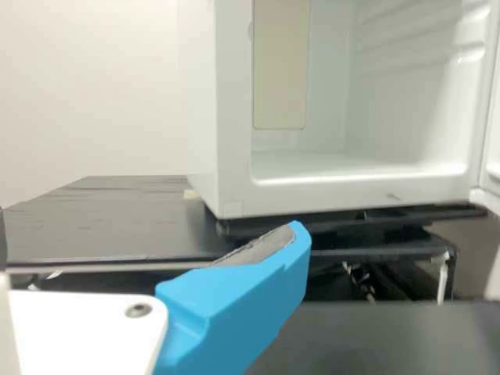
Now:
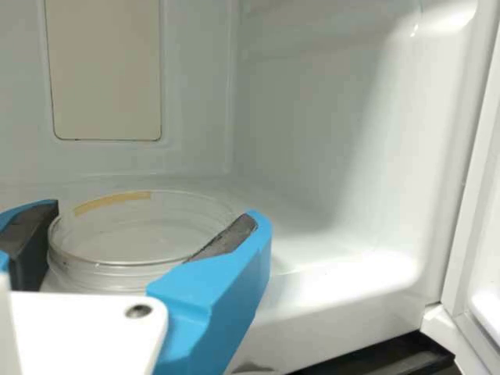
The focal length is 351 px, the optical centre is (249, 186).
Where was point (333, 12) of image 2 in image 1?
[418, 52]
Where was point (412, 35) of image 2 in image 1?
[457, 63]
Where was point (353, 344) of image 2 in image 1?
[434, 200]
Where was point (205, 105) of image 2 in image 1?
[331, 109]
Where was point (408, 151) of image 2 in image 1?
[459, 115]
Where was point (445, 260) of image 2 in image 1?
[480, 164]
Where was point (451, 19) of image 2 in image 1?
[474, 55]
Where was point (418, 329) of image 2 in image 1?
[467, 199]
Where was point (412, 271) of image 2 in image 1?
[463, 170]
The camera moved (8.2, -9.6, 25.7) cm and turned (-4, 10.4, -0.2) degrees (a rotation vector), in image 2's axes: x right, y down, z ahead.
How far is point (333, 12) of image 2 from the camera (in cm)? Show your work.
In image 1: (418, 52)
Lens distortion: small
Corrected for the turn = (418, 52) rotated by (4, -10.4, 0.2) degrees = (349, 34)
Disparity in y = 34 − 12 = 22 px
Pixels from centre = 34 − 186 = -152 px
Depth = (focal length × move down − pixels from centre × move ahead) ÷ disparity = (351 × (-9.6) − (-152) × 25.7) ÷ 22 = (-3369.6 − (-3906.4)) ÷ 22 = 536.8 ÷ 22 = 24.4 cm
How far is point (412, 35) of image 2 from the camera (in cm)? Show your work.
In image 1: (457, 63)
Lens distortion: small
Corrected for the turn = (457, 63) rotated by (4, -10.4, 0.2) degrees = (383, 47)
Disparity in x = 383 − 412 = -29 px
Pixels from centre = 383 − 249 = 134 px
Depth = (focal length × move right − pixels from centre × move ahead) ÷ disparity = (351 × 8.2 − 134 × 25.7) ÷ (-29) = (2878.2 − 3443.8) ÷ (-29) = -565.6 ÷ (-29) = 19.5 cm
